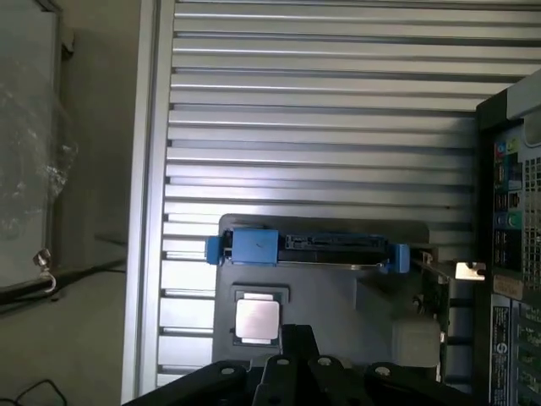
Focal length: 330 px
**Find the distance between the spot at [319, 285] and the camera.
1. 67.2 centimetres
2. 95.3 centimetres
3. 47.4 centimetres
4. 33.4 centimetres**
4

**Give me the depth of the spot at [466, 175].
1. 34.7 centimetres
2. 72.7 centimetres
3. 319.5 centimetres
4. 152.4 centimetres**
1

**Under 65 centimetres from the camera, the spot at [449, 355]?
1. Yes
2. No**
1

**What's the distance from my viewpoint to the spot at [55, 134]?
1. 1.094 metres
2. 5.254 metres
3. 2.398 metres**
1

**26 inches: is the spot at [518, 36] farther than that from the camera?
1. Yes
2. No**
2

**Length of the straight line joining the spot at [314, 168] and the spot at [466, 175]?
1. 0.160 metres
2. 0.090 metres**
1

